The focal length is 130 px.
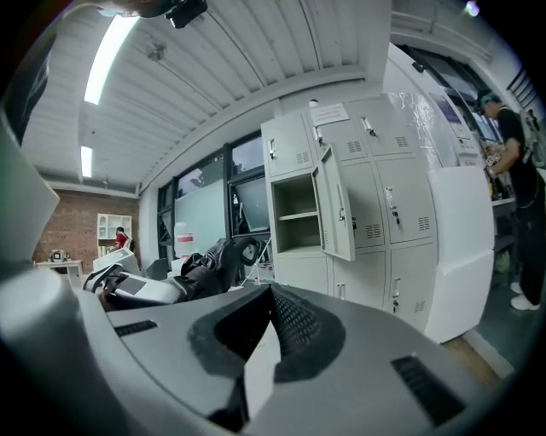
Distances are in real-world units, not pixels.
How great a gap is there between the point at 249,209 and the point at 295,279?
50.47 inches

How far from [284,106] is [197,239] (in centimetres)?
198.2

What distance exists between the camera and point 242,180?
1701mm

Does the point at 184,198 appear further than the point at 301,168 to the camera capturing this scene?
Yes

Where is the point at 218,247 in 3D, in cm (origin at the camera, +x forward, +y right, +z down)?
(20.7, -9.3, 5.1)

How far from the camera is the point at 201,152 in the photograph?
2.007m

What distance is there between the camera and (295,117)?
2.343 ft

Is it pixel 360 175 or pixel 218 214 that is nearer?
pixel 360 175

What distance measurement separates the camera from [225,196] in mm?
1734

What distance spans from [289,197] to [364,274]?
77.3 centimetres

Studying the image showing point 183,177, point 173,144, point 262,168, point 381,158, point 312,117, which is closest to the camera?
point 381,158

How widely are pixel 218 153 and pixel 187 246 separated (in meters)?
1.599

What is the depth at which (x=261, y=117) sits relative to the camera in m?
1.516

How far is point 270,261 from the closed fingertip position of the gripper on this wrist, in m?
1.786

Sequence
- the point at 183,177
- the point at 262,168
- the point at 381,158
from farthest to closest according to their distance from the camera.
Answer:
the point at 183,177 → the point at 262,168 → the point at 381,158

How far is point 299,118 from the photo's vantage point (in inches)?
27.76

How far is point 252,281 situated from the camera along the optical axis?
163.5cm

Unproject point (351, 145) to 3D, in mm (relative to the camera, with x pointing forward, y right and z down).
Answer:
(571, 412, -387)

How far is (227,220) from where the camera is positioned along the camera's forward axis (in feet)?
5.477

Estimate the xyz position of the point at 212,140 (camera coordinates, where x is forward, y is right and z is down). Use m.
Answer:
(1.782, -0.992, -1.257)

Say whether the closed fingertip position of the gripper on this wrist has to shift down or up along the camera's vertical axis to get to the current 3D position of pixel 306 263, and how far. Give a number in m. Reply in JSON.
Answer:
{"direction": "down", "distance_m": 0.182}

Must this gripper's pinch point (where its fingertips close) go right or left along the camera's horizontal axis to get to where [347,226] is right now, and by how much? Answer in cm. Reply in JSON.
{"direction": "right", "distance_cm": 24.8}

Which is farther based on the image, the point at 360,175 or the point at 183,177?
the point at 183,177

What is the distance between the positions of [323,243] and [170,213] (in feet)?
10.621

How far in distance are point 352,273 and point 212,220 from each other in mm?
1903

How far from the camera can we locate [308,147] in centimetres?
66.9

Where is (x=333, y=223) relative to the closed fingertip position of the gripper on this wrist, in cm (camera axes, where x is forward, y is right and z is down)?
(37.9, 24.8, -3.0)
